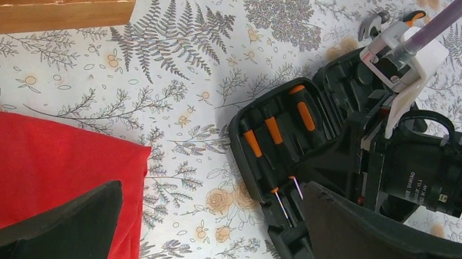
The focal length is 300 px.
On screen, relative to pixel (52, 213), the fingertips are higher.
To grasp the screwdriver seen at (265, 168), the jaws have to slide right.
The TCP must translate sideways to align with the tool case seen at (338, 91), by 16.5 cm right.
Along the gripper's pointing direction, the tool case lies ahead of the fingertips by 23.4 cm.
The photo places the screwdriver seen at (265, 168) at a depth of 34.2 cm.
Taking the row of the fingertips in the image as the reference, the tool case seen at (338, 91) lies above it.
